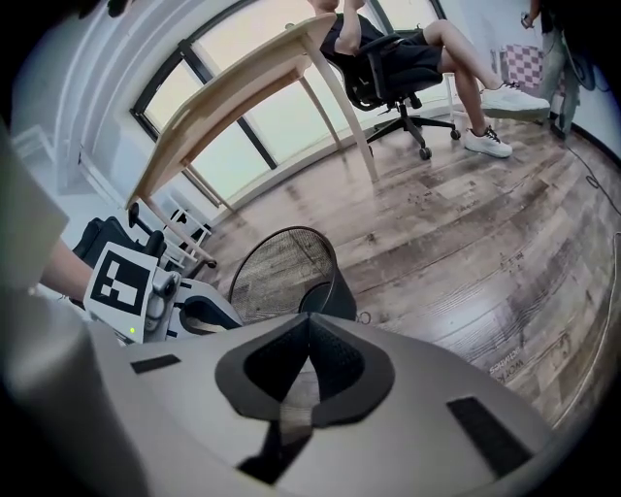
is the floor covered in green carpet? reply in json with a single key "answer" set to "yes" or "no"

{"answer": "no"}

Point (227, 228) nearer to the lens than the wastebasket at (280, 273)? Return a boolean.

False

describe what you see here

a fisheye view over a gripper's closed dark jaws shows a mesh bin on a wood-look floor, another gripper device with a black and white marker at the left, and a person sitting in an office chair by a wooden table.

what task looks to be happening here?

maybe dropping something into a bin

